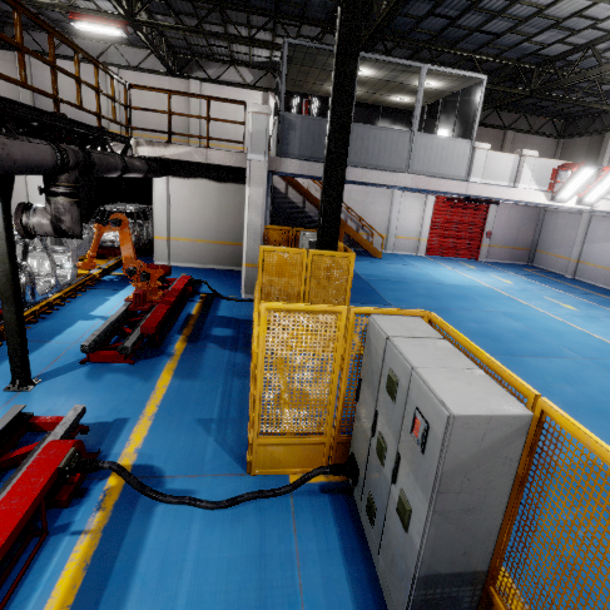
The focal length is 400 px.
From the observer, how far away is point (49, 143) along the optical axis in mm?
6104

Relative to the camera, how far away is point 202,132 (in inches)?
871

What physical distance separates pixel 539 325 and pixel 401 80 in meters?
9.20

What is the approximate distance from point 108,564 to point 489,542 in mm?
3366

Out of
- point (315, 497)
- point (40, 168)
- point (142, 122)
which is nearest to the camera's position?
point (315, 497)

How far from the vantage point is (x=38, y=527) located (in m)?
4.15

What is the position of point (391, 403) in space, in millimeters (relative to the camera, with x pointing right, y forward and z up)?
(801, 3609, -907)

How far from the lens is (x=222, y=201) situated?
15386 mm

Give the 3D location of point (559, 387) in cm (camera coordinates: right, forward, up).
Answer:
(544, 812, -176)

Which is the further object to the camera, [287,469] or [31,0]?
[31,0]

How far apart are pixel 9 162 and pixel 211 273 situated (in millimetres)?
10198

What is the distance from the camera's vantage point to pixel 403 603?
308cm

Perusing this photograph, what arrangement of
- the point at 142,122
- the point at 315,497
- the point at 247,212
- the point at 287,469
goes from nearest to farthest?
1. the point at 315,497
2. the point at 287,469
3. the point at 247,212
4. the point at 142,122

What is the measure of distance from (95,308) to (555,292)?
18.6m

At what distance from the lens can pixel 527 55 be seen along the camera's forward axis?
14.7m

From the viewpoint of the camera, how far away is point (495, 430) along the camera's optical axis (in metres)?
2.61

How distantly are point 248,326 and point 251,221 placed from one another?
3416 millimetres

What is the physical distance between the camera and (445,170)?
486 inches

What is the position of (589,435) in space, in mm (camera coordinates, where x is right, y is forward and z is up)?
(1738, 2305, -795)

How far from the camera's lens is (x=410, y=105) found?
16476 millimetres

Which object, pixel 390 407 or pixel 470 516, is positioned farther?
pixel 390 407

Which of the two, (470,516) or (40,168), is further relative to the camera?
(40,168)

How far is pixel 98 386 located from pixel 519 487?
6.36 m
